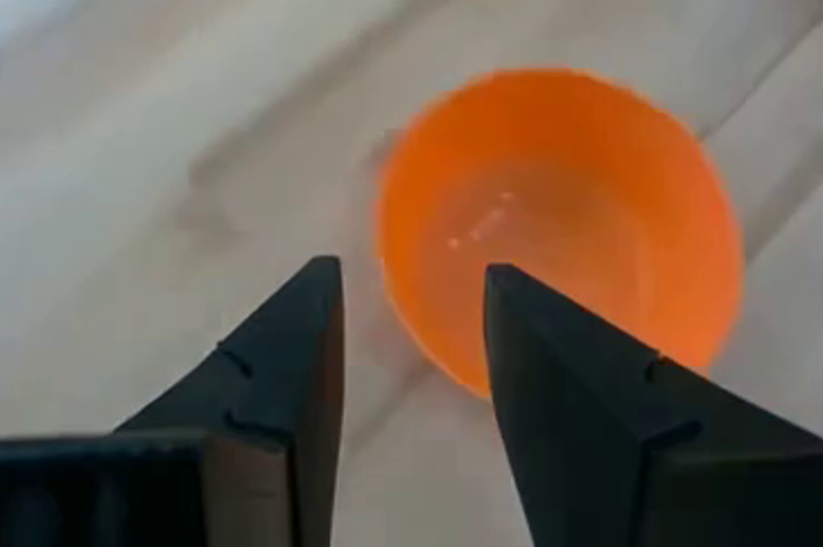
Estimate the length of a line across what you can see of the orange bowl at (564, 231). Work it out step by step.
True size ≈ 12.1 cm
Edge pixels: (377, 248), (729, 203)
Size in pixels = √((729 − 377)² + (248 − 203)²) = 355 px
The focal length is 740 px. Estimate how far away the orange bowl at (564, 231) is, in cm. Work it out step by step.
Distance = focal length × true size ÷ size in pixels = 740 × 12.1 ÷ 355 = 25.2 cm
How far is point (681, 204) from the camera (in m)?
0.26
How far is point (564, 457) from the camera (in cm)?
7.7
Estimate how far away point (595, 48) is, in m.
0.31
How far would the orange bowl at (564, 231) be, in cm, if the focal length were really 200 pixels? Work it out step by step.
Distance = focal length × true size ÷ size in pixels = 200 × 12.1 ÷ 355 = 6.8 cm
